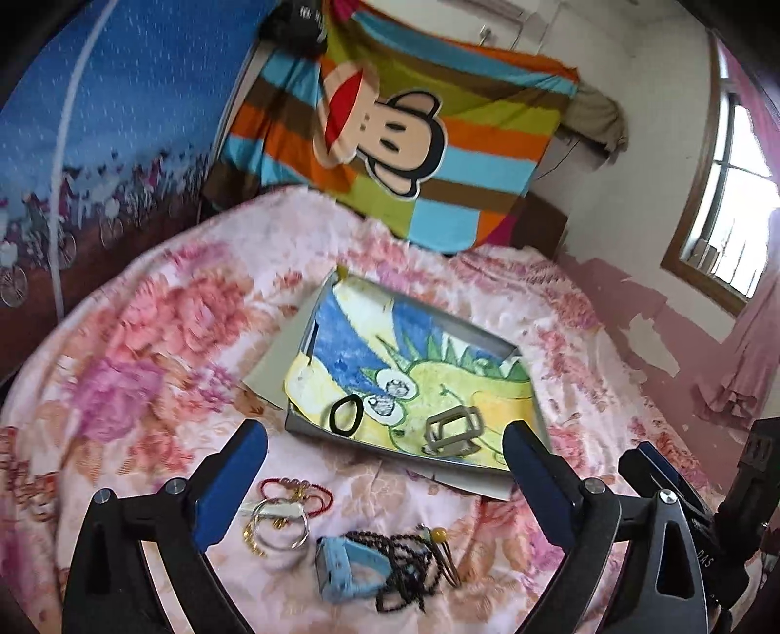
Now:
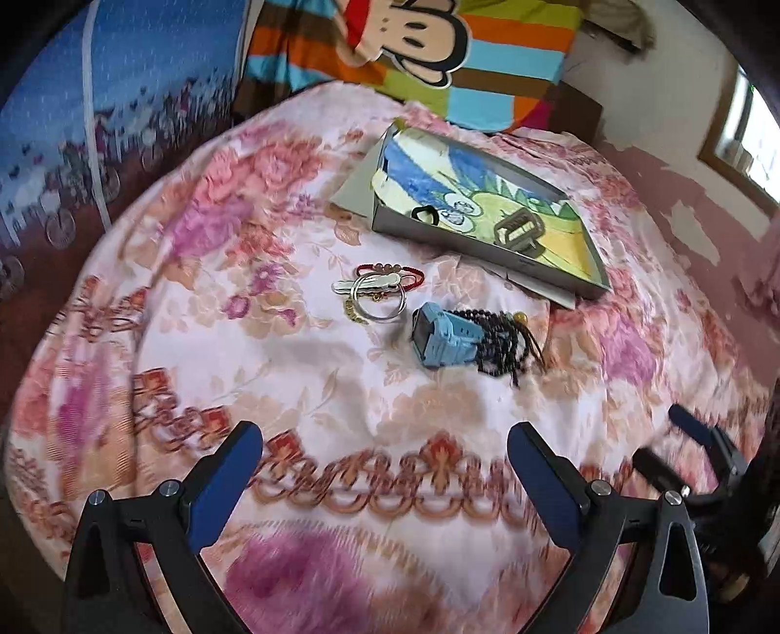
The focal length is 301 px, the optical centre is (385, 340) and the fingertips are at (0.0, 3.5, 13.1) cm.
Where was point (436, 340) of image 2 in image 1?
[332, 588]
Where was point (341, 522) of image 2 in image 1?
out of view
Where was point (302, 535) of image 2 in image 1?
out of view
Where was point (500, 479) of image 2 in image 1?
out of view
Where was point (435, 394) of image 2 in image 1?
[330, 630]
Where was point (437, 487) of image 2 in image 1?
out of view
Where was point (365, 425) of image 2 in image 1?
out of view
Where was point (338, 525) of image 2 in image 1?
out of view
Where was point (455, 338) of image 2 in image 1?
[352, 587]
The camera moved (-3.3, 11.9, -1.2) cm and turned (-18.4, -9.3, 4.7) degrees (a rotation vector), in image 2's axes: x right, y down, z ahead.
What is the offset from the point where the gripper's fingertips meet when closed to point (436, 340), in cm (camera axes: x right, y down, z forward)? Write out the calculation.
Same point in image 1: (332, 588)
Lens distortion: too large to triangulate
Estimated depth ≈ 22.0 cm
Right of the camera = (x − centre x) × depth / focal length = (436 − 385) × 22.0 / 301 = 3.7 cm
Down from the camera = (y − centre y) × depth / focal length = (340 − 340) × 22.0 / 301 = 0.0 cm
From the fingertips = (right, down, depth) − fingertips = (3.7, 0.0, 22.0) − (0.0, 3.5, 13.1) = (3.7, -3.5, 8.9) cm
If I closed now, would that point be between the fingertips? no
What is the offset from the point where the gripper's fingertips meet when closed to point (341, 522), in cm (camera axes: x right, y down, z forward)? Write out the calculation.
Same point in image 1: out of view, so can't triangulate
Estimated depth ≈ 13.2 cm
Right of the camera ≈ -2.3 cm
Down from the camera ≈ 9.3 cm
From the fingertips = (right, down, depth) − fingertips = (-2.3, 9.3, 13.2) − (0.0, 3.5, 13.1) = (-2.3, 5.8, 0.1) cm
If I closed now, would that point be between the fingertips? no
